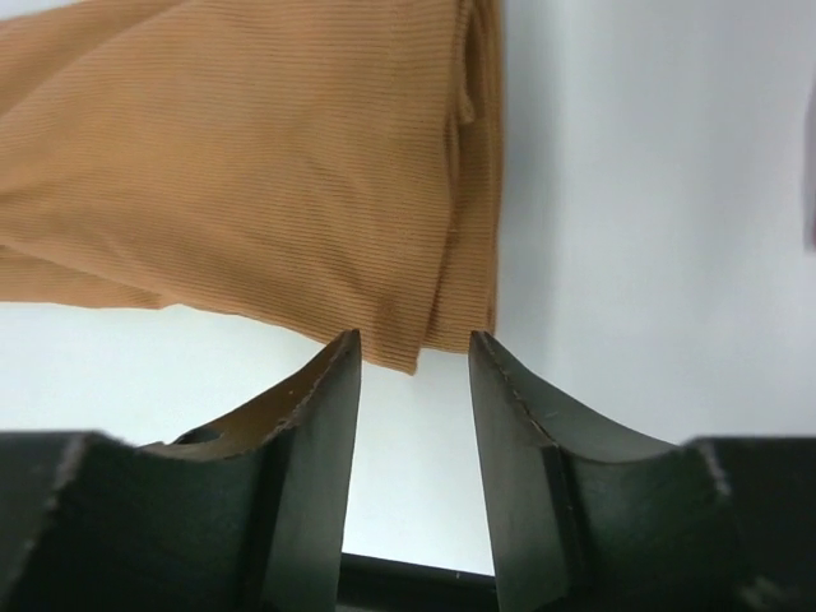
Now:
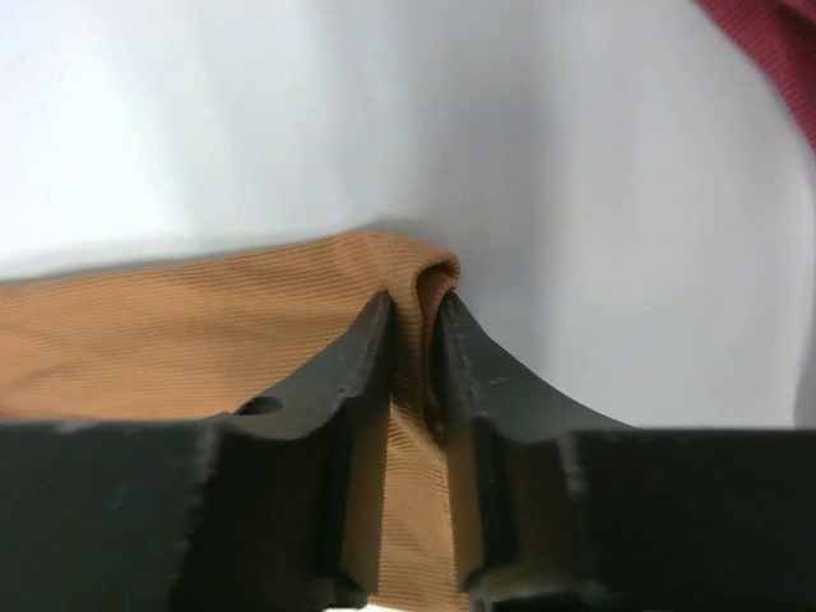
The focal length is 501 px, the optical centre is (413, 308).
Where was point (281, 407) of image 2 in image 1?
on the gripper
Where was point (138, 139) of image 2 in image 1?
out of view
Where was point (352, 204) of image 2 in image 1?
out of view
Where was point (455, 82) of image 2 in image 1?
out of view
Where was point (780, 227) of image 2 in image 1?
out of view
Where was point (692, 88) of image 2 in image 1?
out of view
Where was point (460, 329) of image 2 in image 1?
on the gripper
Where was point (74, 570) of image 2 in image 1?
on the gripper
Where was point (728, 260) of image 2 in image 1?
out of view
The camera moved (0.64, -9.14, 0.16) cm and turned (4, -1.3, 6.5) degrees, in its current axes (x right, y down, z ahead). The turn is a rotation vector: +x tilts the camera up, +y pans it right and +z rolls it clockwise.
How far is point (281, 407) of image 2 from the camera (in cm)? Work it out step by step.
Same point in image 1: it moves with the camera, so can't triangulate
Estimated depth ≈ 7.4 cm
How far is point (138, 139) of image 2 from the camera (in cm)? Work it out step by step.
Same point in image 1: out of view, so can't triangulate
Estimated depth ≈ 17.3 cm
